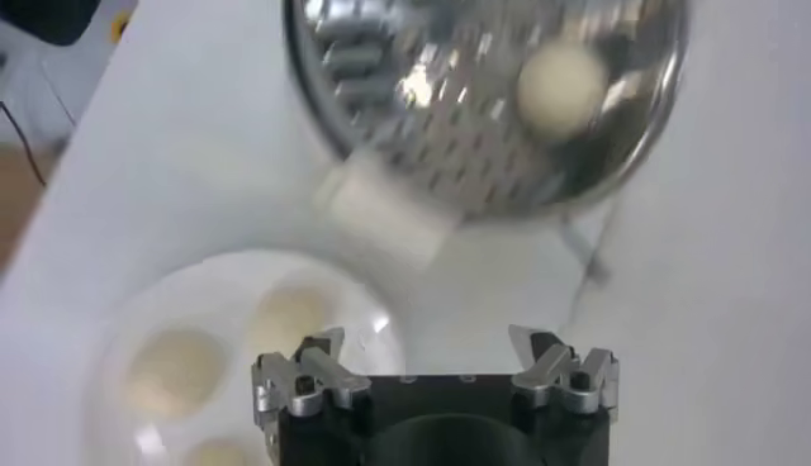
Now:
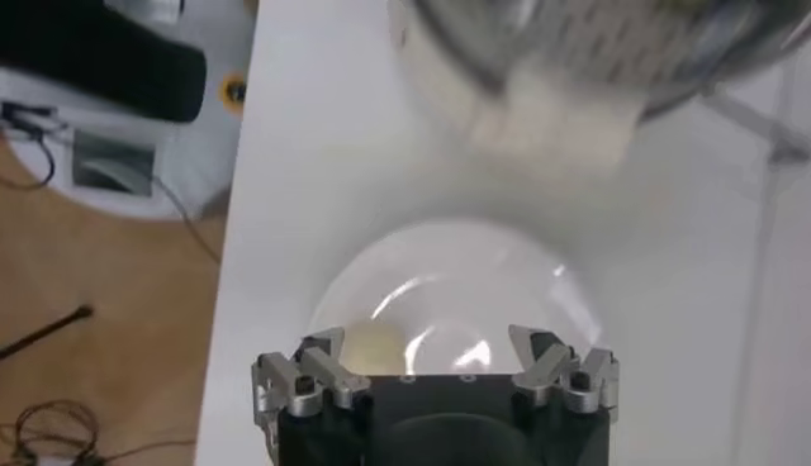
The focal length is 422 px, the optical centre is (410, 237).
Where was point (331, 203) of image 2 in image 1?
[169, 207]
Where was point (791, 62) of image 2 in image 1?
[614, 210]
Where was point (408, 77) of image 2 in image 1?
[290, 110]
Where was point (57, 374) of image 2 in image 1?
out of view
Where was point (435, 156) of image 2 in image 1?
[293, 193]
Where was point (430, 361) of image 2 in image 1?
[226, 391]
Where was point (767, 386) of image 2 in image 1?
hidden
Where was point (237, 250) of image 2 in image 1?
[39, 225]
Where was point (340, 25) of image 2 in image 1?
[236, 34]
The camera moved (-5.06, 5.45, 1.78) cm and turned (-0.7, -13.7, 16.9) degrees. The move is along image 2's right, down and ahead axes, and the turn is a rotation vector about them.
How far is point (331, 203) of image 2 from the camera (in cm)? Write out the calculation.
Same point in image 1: (169, 207)
Lens distortion: small
Corrected for the turn = (169, 207) rotated by (0.7, 13.7, -16.9) degrees = (288, 256)
Disparity in y = 256 − 203 = 53 px
Pixels from centre = 256 − 237 = 19 px
Depth = (focal length × move down − pixels from centre × move ahead) ÷ disparity = (422 × 5.45 − 19 × 1.78) ÷ 53 = (2299.9 − 33.82) ÷ 53 = 2266.08 ÷ 53 = 42.8 cm
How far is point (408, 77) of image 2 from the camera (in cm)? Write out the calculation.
Same point in image 1: (290, 110)
Lens distortion: small
Corrected for the turn = (290, 110) rotated by (0.7, 13.7, -16.9) degrees = (362, 135)
Disparity in y = 135 − 77 = 58 px
Pixels from centre = 135 − 237 = -102 px
Depth = (focal length × move down − pixels from centre × move ahead) ÷ disparity = (422 × 5.45 − (-102) × 1.78) ÷ 58 = (2299.9 − (-181.56)) ÷ 58 = 2481.46 ÷ 58 = 42.8 cm
